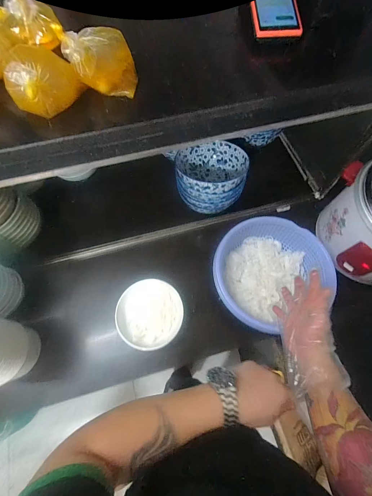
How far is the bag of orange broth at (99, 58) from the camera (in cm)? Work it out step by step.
Endpoints: (63, 56), (132, 56)
Actual span ≈ 11.2 cm
Span in pixels = 132 - 63 = 69 px
Focal length ≈ 230 px
Distance = focal length × actual span / span in pixels = 230 × 11.2 / 69 = 37.3 cm
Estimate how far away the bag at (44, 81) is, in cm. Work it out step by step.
Endpoints: (9, 50), (76, 100)
Actual span ≈ 12.8 cm
Span in pixels = √((76 - 9)² + (100 - 50)²) = 84 px
Distance = focal length × actual span / span in pixels = 230 × 12.8 / 84 = 35.0 cm
